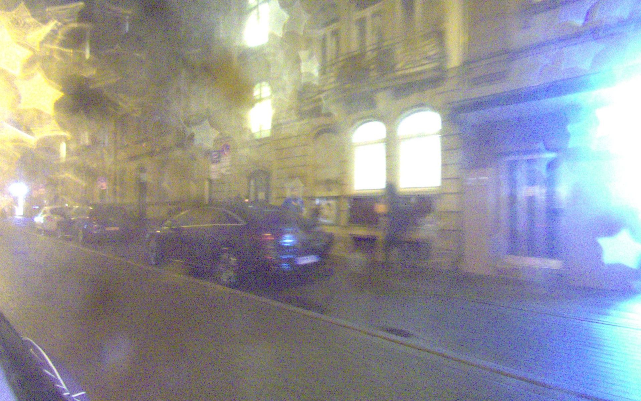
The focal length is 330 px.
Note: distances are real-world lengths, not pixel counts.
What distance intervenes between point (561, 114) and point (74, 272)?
33.9ft

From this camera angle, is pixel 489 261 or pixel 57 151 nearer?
pixel 489 261

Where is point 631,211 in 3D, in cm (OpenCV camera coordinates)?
(497, 18, 524)

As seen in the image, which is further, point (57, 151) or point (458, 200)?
point (57, 151)

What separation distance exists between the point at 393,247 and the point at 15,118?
227 ft

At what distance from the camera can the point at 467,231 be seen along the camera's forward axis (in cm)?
693

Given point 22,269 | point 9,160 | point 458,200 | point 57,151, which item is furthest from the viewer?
point 9,160

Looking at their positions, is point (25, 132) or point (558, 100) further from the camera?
point (25, 132)

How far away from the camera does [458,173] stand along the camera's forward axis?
23.3 ft

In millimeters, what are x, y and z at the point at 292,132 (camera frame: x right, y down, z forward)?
(-711, -2045, 10546)

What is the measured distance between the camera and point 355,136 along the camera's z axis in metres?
9.36

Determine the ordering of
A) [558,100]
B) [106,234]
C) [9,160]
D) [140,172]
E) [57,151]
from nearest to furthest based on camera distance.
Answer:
[558,100] → [106,234] → [140,172] → [57,151] → [9,160]

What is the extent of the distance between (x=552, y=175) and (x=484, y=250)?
6.02ft

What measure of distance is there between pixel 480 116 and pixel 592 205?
7.67ft

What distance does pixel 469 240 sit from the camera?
270 inches

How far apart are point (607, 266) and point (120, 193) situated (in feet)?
76.5

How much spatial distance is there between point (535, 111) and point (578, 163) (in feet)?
3.72

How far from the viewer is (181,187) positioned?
15.5m

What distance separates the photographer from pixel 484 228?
6.67m

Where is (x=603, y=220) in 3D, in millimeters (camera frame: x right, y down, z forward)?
(4711, 339, 5449)

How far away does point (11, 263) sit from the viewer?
8.72 metres

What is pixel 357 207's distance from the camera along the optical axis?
8987 millimetres

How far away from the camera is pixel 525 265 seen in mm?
6519
